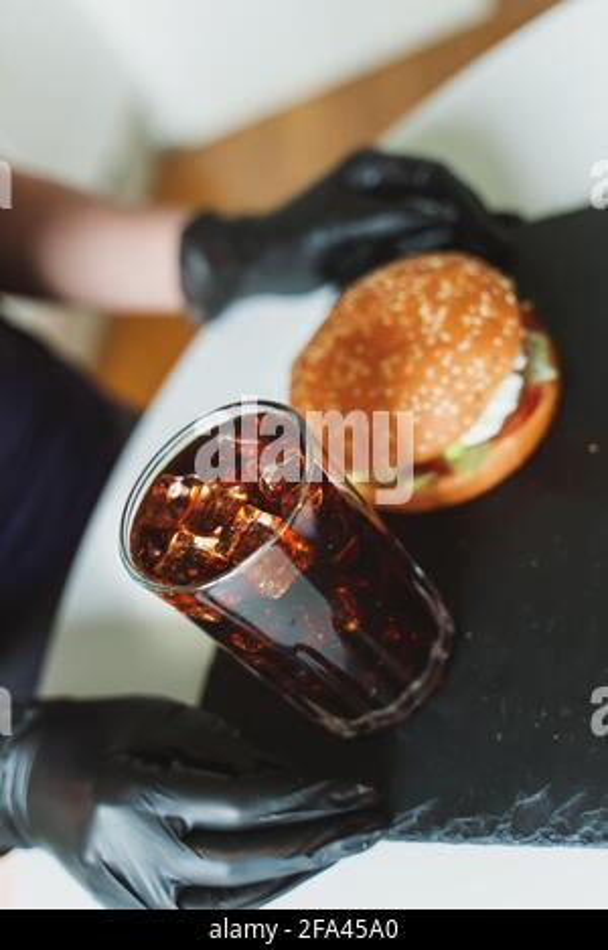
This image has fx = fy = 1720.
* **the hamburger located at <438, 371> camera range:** 29.7 in
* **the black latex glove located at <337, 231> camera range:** 33.5 in
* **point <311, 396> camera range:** 30.6 in
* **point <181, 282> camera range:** 36.5 in
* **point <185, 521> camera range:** 27.3 in
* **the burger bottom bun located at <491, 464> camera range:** 29.9 in
